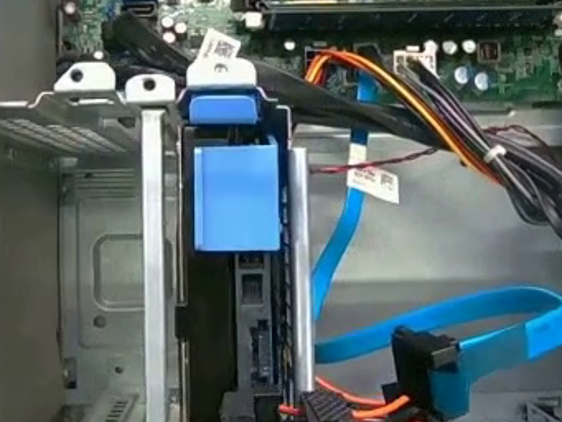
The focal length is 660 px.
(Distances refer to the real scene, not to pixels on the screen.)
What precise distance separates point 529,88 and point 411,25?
0.219ft

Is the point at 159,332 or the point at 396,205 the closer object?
the point at 159,332

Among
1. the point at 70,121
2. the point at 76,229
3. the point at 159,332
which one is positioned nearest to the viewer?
the point at 159,332

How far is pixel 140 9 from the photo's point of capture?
29.0 cm

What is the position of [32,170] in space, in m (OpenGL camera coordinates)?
(-0.102, 0.017, -0.261)

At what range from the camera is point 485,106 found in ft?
1.03

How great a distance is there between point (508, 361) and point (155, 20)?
211 mm

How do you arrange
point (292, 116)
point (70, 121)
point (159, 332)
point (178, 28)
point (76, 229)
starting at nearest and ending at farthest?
1. point (159, 332)
2. point (70, 121)
3. point (292, 116)
4. point (178, 28)
5. point (76, 229)

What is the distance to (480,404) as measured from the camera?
0.33 metres

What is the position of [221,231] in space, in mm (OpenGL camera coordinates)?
(-15, -5, -161)

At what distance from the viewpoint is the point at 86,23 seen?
29.5cm

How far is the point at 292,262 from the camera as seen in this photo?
173mm

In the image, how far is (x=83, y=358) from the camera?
309mm

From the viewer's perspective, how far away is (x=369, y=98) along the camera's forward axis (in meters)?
0.27

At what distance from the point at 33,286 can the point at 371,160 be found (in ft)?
0.47

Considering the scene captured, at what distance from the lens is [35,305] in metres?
0.26

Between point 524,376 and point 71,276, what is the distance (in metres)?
0.23

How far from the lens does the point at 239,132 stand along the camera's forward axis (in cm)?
16.4

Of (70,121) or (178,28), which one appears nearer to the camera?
(70,121)

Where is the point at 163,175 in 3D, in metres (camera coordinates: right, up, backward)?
(-0.030, 0.009, -0.165)

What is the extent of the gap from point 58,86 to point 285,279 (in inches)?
3.00

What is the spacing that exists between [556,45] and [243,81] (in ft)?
0.70
